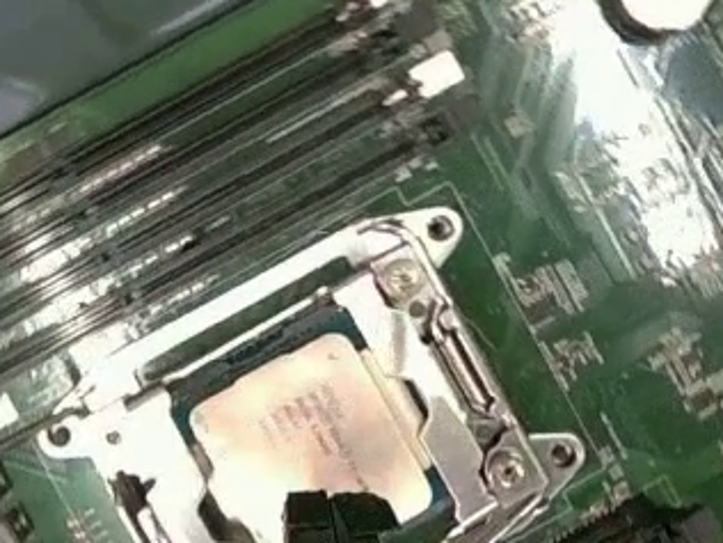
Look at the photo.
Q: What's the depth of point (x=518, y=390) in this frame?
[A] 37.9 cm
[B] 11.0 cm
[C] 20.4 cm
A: [C] 20.4 cm
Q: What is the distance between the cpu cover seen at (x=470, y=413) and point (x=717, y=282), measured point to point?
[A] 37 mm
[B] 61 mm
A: [B] 61 mm
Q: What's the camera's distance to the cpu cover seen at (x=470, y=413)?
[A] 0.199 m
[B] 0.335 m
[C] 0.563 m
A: [A] 0.199 m
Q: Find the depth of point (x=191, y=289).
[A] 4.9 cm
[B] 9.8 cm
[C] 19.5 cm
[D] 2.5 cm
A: [C] 19.5 cm
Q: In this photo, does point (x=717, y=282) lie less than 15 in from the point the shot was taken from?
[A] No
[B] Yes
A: [B] Yes
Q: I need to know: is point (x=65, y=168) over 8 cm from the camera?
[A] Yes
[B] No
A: [A] Yes
